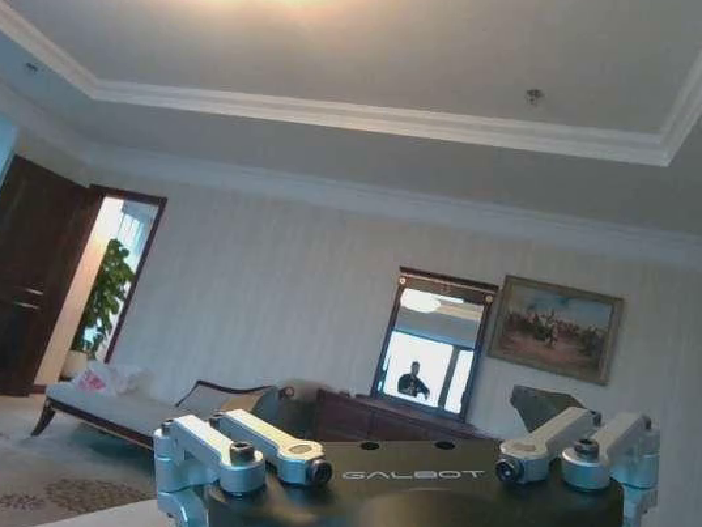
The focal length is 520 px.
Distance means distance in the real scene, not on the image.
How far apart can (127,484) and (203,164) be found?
2752mm

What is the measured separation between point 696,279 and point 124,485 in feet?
12.644

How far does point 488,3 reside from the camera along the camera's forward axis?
211.0 centimetres

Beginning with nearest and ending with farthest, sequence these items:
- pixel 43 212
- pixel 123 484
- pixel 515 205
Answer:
pixel 123 484 < pixel 515 205 < pixel 43 212

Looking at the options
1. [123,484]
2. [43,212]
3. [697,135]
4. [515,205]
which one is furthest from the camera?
[43,212]

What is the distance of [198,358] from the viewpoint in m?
4.212

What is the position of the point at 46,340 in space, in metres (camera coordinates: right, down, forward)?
(-2.775, 0.706, 4.743)

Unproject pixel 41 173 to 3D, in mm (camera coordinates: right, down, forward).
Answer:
(-2675, -777, 4539)

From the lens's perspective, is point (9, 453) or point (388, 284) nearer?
point (9, 453)

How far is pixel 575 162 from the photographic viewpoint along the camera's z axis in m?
2.886

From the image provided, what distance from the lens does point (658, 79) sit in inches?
88.06

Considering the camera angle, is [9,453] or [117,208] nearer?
[9,453]

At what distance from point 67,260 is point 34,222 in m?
0.444

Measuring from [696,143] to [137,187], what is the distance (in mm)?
4400

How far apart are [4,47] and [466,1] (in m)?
3.162

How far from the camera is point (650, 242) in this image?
343.9cm

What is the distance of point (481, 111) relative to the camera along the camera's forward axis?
289.3 centimetres

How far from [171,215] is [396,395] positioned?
8.496 ft

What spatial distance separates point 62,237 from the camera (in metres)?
4.821

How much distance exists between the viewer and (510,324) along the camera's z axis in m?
3.561

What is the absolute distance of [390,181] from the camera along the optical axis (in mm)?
3925

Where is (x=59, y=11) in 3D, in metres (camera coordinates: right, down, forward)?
(-1.733, -1.501, 3.149)

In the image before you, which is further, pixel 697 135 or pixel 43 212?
pixel 43 212
